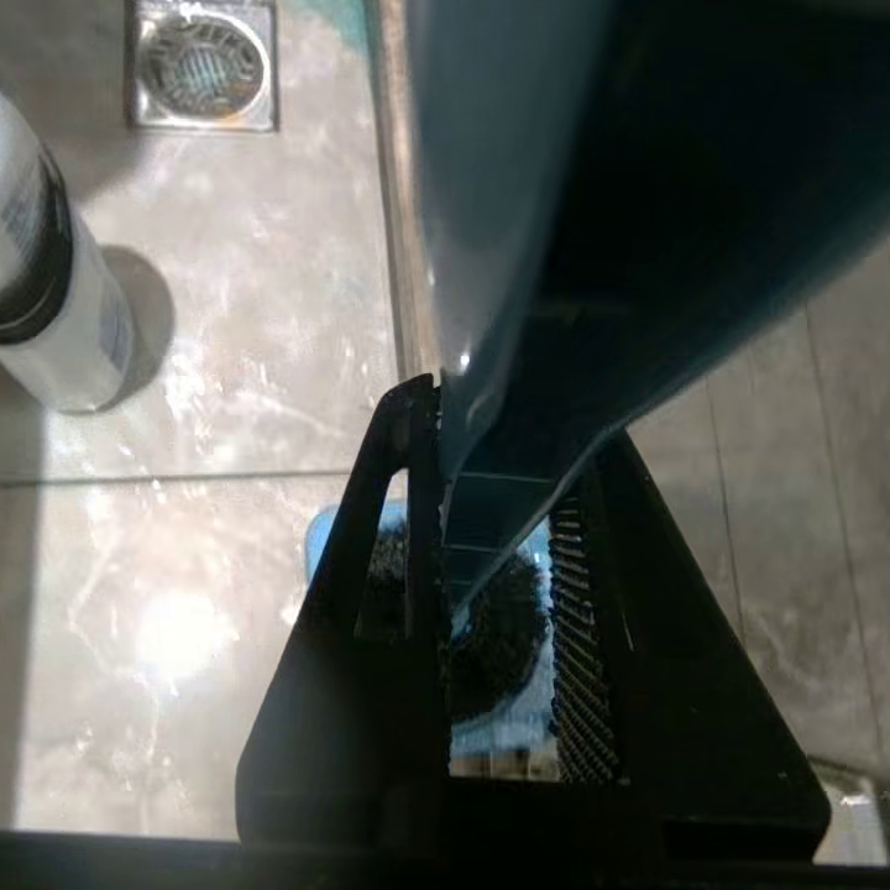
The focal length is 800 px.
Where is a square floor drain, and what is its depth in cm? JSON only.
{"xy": [199, 45], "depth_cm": 50.6}
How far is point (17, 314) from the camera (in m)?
0.316
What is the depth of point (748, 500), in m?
0.499
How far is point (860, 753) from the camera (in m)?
0.474
